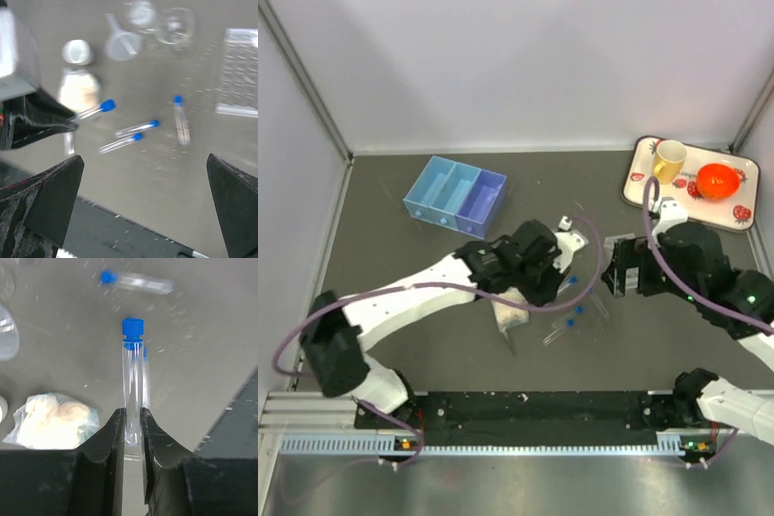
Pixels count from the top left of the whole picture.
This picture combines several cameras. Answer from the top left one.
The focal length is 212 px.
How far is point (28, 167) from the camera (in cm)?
46.4
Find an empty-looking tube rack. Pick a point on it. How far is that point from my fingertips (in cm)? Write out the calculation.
Where the fingertips would meet: at (144, 159), depth ≈ 14.9 cm
Empty-looking tube rack: at (248, 72), depth ≈ 35.7 cm
Forward = object depth - fingertip depth = 35.7 - 14.9 = 20.8 cm
Right of the fingertips ≈ 17.2 cm
Down from the fingertips ≈ -11.9 cm
Straight-line distance = √(forward² + right² + down²) = √(20.8² + 17.2² + (-11.9)²) = 29.5 cm
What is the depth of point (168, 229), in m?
0.38
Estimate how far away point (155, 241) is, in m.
0.38
